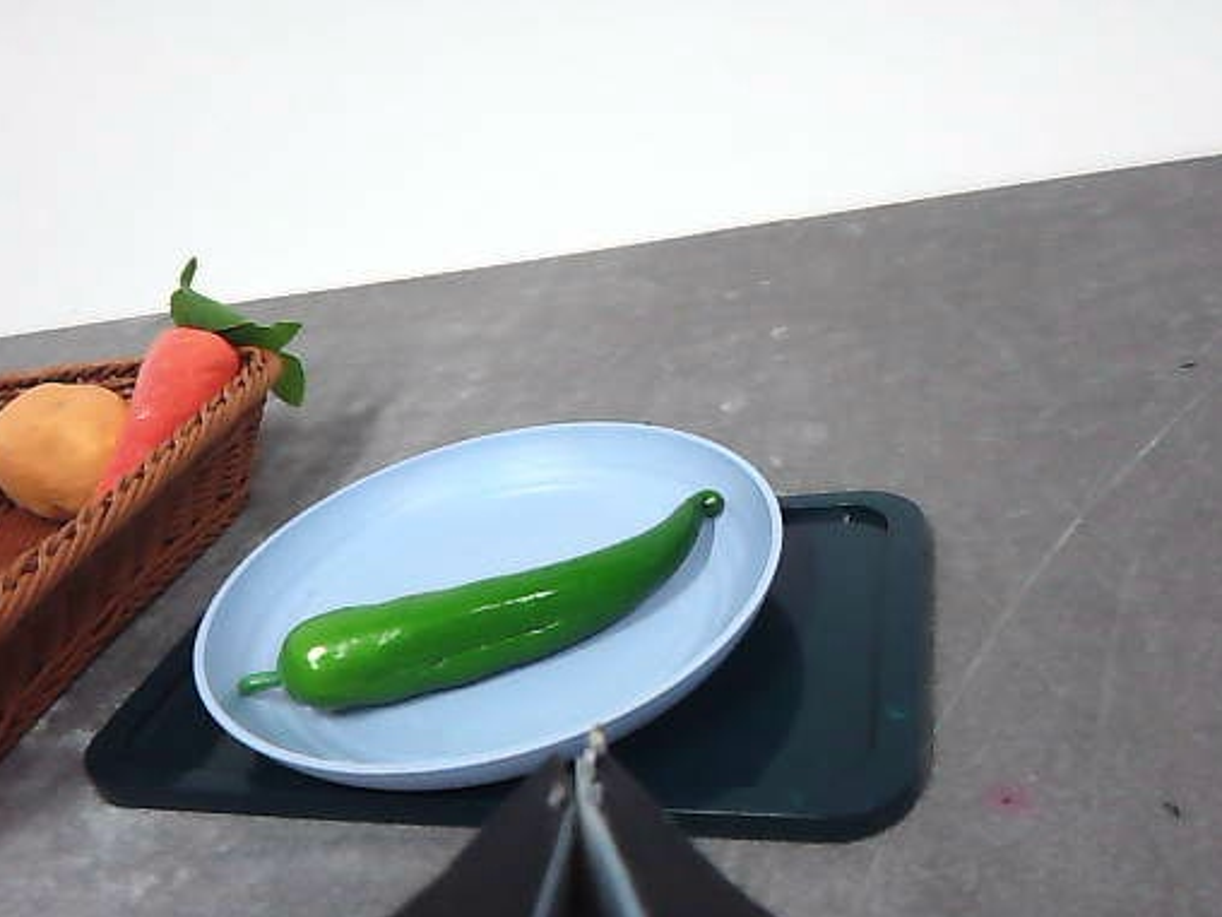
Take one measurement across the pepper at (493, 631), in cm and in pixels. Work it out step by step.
True size: about 3.0 cm
Edges: (477, 580), (506, 669)
Apparent size = sqrt((506 - 477)^2 + (669 - 580)^2) = 94 px
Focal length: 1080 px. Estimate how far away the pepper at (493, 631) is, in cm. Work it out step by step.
Depth = focal length * true size / apparent size = 1080 * 3.0 / 94 = 34.5 cm
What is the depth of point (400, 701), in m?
0.349
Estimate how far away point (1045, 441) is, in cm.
41.4
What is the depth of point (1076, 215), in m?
0.603
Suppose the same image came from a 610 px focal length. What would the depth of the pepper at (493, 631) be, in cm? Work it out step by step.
Depth = focal length * true size / apparent size = 610 * 3.0 / 94 = 19.5 cm
